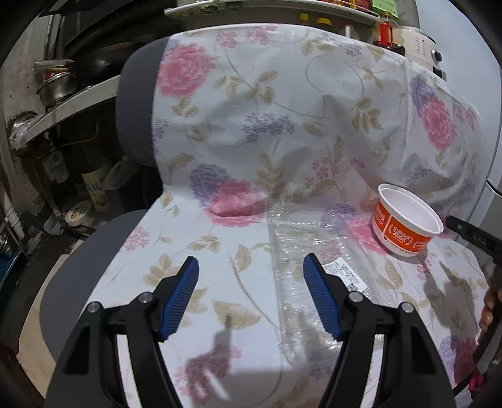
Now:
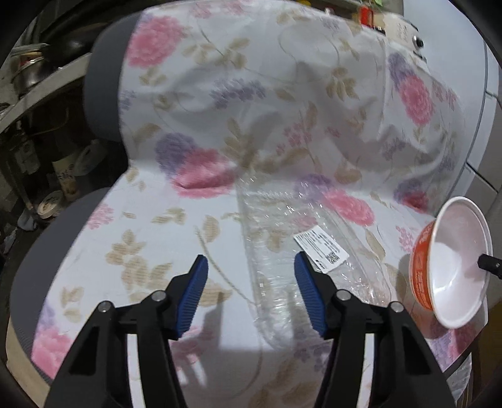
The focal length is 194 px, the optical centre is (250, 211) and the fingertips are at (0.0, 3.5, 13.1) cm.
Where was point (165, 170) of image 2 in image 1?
[199, 197]
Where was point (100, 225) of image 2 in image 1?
[136, 248]
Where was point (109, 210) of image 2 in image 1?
[145, 233]
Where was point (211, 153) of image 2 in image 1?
[243, 184]
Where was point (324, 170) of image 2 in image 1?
[349, 200]
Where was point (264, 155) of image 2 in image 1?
[294, 188]
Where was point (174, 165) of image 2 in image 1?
[208, 193]
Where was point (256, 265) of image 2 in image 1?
[283, 294]
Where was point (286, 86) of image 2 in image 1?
[314, 120]
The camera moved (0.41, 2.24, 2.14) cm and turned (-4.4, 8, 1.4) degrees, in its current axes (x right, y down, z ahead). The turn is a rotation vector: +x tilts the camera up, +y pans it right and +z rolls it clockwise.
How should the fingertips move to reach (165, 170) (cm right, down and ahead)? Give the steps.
Same point in image 1: (199, 197)
Lens distortion: too large to triangulate
Depth ≈ 31.5 cm
Right of the camera ≈ -15.1 cm
Down from the camera ≈ -7.4 cm
Offset = (right, down, depth) − fingertips = (-15.1, -7.4, 31.5) − (0.0, 3.5, 13.1) = (-15.1, -10.9, 18.4) cm
Would closing now pinch that exact spot? no
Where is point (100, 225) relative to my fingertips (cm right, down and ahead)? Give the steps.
Same point in image 1: (136, 248)
Lens distortion: too large to triangulate
Depth ≈ 21.5 cm
Right of the camera ≈ -21.5 cm
Down from the camera ≈ 2.0 cm
Offset = (right, down, depth) − fingertips = (-21.5, 2.0, 21.5) − (0.0, 3.5, 13.1) = (-21.5, -1.5, 8.4) cm
Would closing now pinch that exact spot? no
